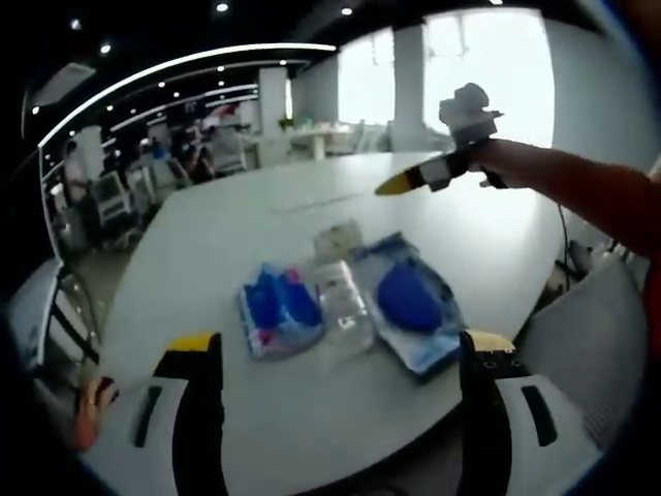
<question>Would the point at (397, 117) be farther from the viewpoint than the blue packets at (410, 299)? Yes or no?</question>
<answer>yes</answer>
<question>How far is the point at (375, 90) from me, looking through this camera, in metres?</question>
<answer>3.086 metres</answer>
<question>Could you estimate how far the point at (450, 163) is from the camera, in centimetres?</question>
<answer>22.7 centimetres</answer>
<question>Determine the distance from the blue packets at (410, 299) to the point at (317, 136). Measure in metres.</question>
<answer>3.788 metres</answer>
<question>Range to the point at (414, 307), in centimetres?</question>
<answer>26.9 centimetres</answer>
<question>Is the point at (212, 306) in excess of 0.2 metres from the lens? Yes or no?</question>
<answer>yes</answer>
